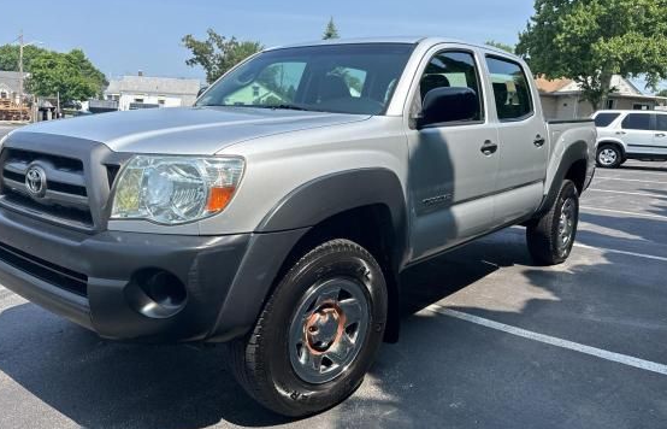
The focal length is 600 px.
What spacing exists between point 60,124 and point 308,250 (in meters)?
1.41

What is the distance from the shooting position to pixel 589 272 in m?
5.80

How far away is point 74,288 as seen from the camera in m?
2.59

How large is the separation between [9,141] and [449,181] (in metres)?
2.48

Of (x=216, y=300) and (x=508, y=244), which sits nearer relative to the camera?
(x=216, y=300)

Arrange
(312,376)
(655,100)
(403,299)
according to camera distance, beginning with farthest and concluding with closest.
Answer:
(655,100) > (403,299) > (312,376)

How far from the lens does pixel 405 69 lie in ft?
11.8

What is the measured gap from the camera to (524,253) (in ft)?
21.4

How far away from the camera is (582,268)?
236 inches

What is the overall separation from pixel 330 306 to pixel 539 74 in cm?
3721

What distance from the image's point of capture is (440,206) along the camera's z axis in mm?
3701

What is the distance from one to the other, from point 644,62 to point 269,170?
3344cm

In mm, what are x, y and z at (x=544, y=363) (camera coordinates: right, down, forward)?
(1276, 898, 3637)

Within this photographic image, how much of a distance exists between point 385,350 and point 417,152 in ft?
4.09

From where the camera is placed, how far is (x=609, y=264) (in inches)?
244

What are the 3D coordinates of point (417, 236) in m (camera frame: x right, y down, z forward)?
(0.49, 0.13, 3.50)

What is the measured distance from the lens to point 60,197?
265 centimetres

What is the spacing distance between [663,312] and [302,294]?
339 centimetres

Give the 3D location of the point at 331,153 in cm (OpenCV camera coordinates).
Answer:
(-1, -29, 286)

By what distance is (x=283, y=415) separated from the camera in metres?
2.84

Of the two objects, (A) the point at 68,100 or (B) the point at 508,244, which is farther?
(A) the point at 68,100

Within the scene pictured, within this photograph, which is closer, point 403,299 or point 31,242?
point 31,242

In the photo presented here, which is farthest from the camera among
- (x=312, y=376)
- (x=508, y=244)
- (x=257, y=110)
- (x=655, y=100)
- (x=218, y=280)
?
(x=655, y=100)
